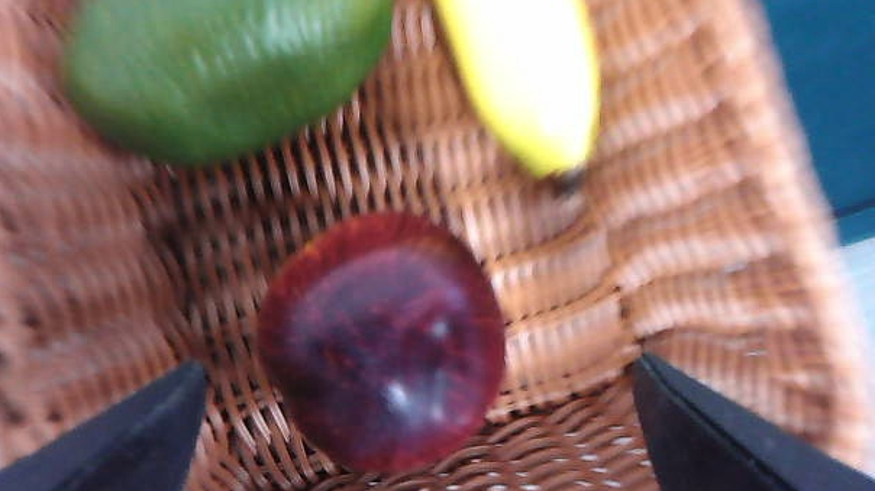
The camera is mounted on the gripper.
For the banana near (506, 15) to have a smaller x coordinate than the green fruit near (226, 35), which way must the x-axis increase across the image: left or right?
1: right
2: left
2
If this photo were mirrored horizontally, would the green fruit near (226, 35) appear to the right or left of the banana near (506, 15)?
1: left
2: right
2
